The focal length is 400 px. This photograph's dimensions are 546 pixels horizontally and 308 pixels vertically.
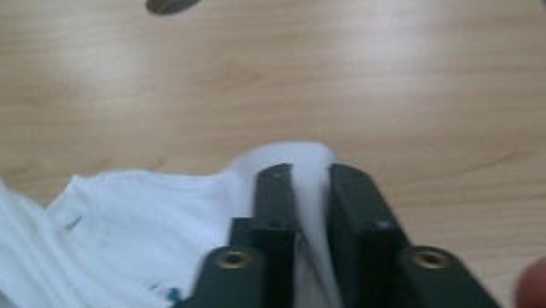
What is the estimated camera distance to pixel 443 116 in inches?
7.78

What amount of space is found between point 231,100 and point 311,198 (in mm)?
138

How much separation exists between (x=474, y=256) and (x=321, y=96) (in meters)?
0.112

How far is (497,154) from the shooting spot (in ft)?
0.589

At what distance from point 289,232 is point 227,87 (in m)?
0.175

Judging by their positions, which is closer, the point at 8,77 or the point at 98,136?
the point at 98,136

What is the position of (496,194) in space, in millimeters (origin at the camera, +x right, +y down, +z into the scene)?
(96, 18, 168)

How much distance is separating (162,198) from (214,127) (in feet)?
0.168

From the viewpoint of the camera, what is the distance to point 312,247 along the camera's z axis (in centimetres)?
9.7

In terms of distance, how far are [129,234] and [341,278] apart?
12.9 cm

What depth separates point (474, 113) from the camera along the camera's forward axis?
19.6 centimetres

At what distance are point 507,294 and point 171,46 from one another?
24.2cm

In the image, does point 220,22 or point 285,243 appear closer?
point 285,243

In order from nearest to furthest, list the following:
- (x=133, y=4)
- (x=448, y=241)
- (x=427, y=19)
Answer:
(x=448, y=241) → (x=427, y=19) → (x=133, y=4)

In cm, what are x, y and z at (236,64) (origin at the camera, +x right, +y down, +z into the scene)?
(-2.3, -5.6, 25.1)

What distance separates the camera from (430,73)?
0.217 m

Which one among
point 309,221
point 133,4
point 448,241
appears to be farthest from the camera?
point 133,4

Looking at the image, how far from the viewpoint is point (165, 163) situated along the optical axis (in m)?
0.212

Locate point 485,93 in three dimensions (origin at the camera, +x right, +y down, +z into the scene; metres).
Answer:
(0.109, -0.031, 0.202)

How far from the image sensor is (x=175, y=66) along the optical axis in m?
0.262

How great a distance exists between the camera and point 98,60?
28.1cm

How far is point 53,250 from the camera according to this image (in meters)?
0.175

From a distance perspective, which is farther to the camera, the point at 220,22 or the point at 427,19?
the point at 220,22
